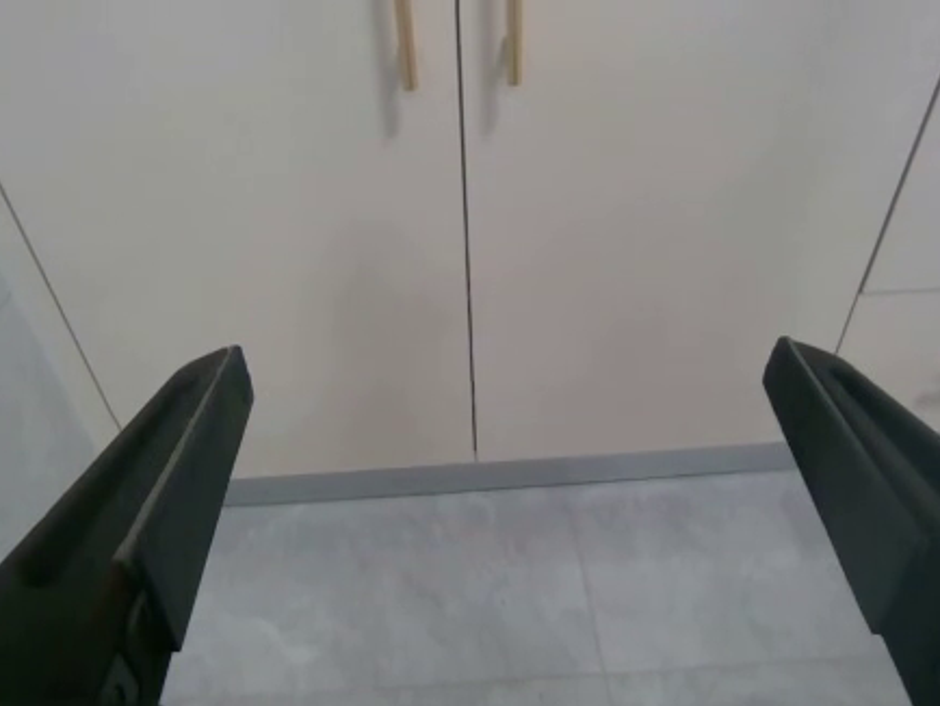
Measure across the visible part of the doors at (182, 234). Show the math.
Actual span ≈ 36.9 cm
Edges: (31, 240), (462, 224)
Apparent span = √((462 - 31)² + (240 - 224)²) = 431 px
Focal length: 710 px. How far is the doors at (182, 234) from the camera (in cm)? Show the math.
Depth = focal length × actual span / apparent span = 710 × 36.9 / 431 = 60.8 cm
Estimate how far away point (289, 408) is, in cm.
75.6
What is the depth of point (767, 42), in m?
0.524
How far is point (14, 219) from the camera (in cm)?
58.4
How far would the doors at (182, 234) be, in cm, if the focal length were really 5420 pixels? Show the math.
Depth = focal length × actual span / apparent span = 5420 × 36.9 / 431 = 464.0 cm
